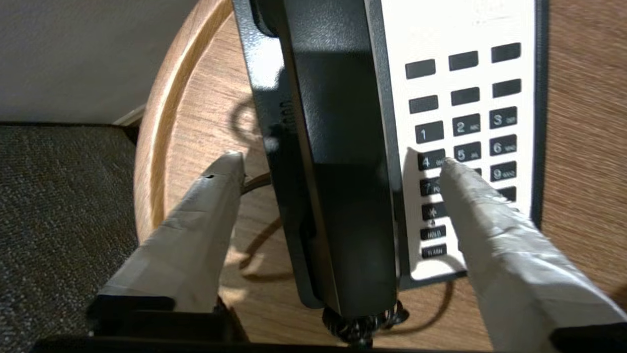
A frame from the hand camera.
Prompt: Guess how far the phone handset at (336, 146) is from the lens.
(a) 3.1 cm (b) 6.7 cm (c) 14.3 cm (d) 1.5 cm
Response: (c)

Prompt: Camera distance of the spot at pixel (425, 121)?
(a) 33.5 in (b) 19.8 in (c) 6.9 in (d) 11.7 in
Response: (c)

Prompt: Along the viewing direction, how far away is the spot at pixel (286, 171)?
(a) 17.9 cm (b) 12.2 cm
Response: (a)

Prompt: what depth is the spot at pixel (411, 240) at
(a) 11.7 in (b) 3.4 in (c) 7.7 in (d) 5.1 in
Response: (c)

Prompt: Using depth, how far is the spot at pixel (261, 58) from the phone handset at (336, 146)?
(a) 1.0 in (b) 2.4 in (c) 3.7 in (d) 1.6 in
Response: (b)

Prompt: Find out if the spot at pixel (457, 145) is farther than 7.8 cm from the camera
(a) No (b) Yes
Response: (b)

